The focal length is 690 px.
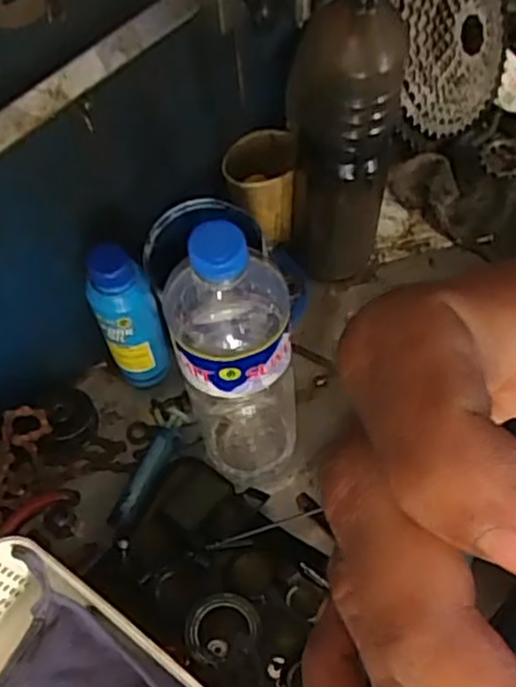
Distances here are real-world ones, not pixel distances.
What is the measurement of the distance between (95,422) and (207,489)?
0.116 metres

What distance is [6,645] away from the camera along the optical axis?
507 millimetres

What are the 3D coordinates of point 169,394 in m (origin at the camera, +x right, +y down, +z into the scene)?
(-0.079, 0.052, 0.646)

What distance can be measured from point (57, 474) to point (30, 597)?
0.122m

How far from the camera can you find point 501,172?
0.764 m

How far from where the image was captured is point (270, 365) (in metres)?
0.447

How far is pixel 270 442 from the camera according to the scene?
1.956 feet

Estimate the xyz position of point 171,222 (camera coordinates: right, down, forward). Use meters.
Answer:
(-0.071, -0.094, 0.634)

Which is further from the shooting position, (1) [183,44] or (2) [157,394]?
(2) [157,394]

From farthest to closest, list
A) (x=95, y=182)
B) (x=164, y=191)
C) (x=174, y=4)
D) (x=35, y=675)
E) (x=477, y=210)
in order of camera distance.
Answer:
(x=477, y=210) → (x=164, y=191) → (x=95, y=182) → (x=174, y=4) → (x=35, y=675)

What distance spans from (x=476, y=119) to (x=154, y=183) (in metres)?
0.374

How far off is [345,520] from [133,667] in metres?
0.424

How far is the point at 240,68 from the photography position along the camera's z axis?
1.864 ft

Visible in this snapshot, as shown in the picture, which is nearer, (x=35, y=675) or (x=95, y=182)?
(x=35, y=675)

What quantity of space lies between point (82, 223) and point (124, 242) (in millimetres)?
54

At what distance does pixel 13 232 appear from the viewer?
541 mm

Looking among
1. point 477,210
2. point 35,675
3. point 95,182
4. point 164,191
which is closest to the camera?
point 35,675

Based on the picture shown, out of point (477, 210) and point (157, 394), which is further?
point (477, 210)

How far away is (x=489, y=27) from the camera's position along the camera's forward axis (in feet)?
2.431

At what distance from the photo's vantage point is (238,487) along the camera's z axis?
0.587 metres

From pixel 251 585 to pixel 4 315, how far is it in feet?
0.953

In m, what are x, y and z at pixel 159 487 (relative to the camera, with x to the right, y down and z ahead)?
(-0.084, 0.127, 0.588)

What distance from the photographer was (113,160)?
56.0 centimetres
